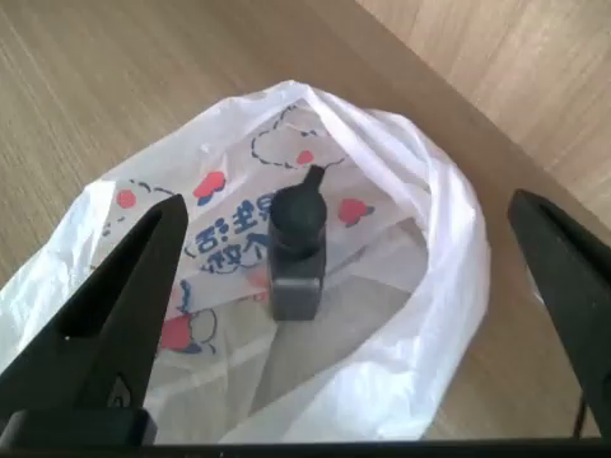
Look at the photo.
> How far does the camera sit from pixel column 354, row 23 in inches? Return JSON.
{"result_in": 17.8}
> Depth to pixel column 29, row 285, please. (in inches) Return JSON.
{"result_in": 8.5}
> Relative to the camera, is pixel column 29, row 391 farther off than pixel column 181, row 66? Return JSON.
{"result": false}
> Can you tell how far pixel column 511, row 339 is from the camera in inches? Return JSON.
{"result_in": 12.9}
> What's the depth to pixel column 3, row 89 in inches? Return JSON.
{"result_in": 15.7}
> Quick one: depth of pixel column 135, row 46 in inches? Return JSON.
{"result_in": 16.9}
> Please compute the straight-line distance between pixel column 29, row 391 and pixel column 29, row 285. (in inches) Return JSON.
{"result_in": 7.0}
